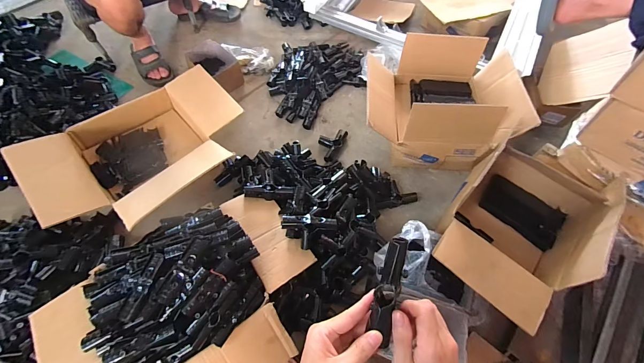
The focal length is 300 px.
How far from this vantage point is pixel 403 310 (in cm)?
35.4

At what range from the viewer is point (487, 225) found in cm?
90.5

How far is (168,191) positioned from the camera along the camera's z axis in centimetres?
74.3

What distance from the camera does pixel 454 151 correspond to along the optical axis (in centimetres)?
94.3

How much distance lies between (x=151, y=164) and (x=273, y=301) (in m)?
0.572

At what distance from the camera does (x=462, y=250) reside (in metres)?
0.735

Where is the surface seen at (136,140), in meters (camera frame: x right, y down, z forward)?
(-0.582, -0.130, 0.937)

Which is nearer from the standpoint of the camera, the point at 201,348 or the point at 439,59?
the point at 201,348

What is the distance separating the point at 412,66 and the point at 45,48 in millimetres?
1441

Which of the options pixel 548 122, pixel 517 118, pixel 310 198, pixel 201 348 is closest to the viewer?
pixel 201 348

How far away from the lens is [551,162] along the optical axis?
87.7 cm

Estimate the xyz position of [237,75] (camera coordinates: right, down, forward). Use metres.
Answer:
(-0.325, -0.410, 1.155)

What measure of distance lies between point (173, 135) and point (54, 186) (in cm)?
34.5

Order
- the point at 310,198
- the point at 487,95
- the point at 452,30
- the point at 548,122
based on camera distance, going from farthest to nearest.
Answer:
the point at 452,30, the point at 548,122, the point at 487,95, the point at 310,198

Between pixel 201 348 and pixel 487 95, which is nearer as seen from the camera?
pixel 201 348

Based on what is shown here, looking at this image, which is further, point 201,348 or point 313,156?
point 313,156

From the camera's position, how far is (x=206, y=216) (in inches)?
28.18

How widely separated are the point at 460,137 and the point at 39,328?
3.754ft

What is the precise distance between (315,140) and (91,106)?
789mm

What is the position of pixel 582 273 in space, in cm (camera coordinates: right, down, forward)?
(56.4, 20.0, 64.8)

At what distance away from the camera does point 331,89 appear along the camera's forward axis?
116.9cm

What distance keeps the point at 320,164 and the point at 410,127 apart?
314mm

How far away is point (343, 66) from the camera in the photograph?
1219 millimetres
